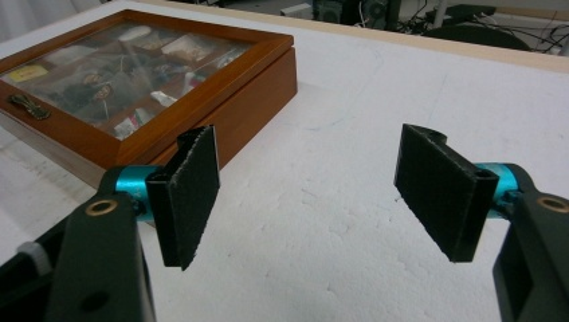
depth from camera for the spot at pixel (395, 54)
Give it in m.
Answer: 0.355
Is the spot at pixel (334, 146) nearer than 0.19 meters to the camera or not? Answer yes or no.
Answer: no
